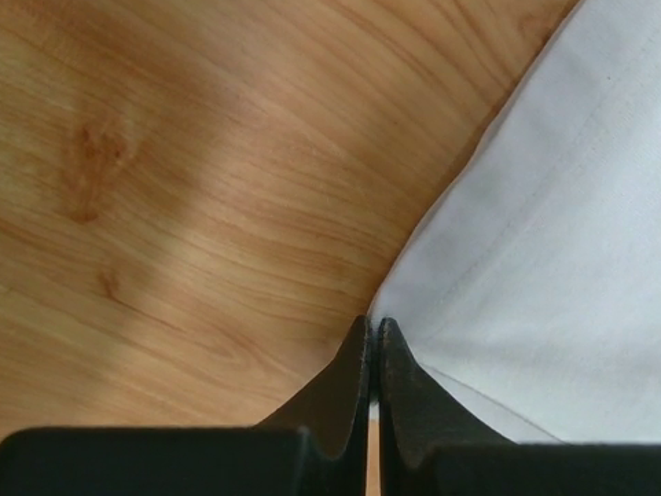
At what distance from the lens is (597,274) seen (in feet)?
0.493

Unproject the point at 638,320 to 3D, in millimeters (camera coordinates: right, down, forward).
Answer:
(95, 22, 156)

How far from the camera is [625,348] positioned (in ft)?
0.523

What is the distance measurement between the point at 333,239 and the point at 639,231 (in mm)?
88

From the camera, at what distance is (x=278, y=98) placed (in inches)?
5.23

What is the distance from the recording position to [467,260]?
0.149 meters

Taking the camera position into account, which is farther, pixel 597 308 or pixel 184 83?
pixel 597 308

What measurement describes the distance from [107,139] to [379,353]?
8.3cm

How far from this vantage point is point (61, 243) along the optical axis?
14.3 cm

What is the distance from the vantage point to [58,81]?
5.16 inches

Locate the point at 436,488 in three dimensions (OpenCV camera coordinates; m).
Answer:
(0.007, 0.015, 0.033)

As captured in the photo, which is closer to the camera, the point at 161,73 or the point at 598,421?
the point at 161,73

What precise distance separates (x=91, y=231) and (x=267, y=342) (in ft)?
0.177

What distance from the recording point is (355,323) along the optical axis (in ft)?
0.470

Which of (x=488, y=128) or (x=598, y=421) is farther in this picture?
(x=598, y=421)

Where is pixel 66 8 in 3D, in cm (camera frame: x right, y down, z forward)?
(-5.9, -5.4, 12.6)

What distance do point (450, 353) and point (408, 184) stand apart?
0.053 meters

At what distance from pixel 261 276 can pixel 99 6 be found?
0.074m

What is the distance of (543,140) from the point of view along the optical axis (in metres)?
0.139

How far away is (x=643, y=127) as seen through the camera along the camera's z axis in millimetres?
138

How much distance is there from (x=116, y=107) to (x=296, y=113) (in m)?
0.043
